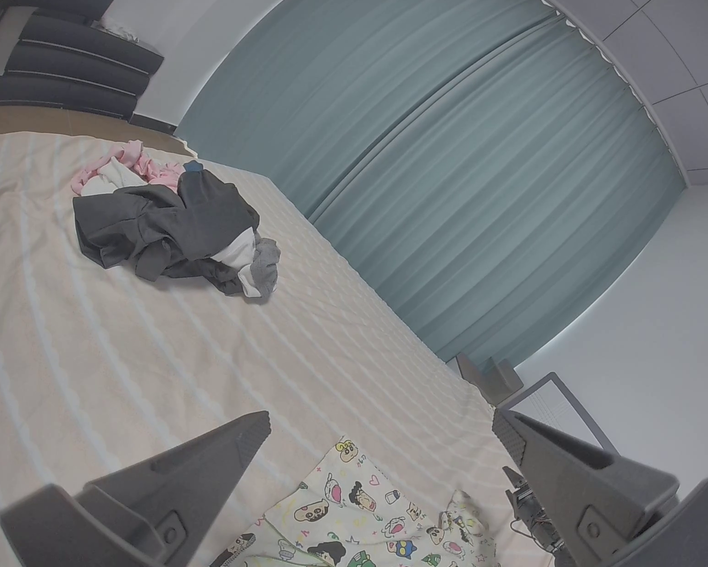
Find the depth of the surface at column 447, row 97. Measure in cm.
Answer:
115.4 cm
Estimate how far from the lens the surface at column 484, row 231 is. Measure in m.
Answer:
1.283 m
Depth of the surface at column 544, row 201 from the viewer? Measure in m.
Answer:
1.145 m
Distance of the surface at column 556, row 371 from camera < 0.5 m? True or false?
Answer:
false
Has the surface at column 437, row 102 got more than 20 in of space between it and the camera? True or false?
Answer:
true
